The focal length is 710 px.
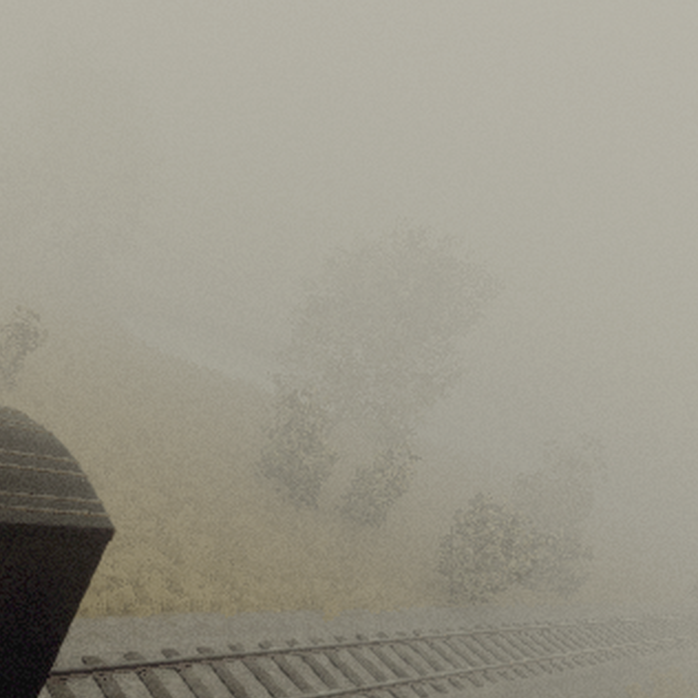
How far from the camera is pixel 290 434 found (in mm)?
31135

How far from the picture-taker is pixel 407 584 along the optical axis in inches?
1076

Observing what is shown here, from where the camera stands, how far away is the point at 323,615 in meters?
20.9

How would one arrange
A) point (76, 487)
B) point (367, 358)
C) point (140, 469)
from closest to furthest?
point (76, 487) → point (140, 469) → point (367, 358)

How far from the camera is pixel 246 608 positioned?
19.0 metres

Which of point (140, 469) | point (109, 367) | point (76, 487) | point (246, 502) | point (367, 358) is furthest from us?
point (367, 358)

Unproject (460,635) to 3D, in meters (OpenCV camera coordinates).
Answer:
(3.56, 9.68, 24.05)

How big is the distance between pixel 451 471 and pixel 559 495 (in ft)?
38.7

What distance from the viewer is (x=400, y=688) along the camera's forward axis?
61.1 ft

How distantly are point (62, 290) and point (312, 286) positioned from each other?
21211 mm

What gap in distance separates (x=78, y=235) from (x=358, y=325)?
2476 cm

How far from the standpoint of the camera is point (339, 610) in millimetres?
20584

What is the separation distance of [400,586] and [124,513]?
1100 cm

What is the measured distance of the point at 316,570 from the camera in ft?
79.6

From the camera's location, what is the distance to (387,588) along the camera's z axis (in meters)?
26.2

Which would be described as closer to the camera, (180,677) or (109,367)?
(180,677)

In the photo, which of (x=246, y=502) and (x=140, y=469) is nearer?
(x=140, y=469)

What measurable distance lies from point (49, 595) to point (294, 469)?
2218cm

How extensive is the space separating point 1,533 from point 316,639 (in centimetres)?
1327

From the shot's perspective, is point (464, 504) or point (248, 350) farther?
point (248, 350)

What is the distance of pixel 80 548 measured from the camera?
8.07m

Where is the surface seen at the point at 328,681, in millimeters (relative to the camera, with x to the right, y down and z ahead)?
(-574, 8177, 16881)
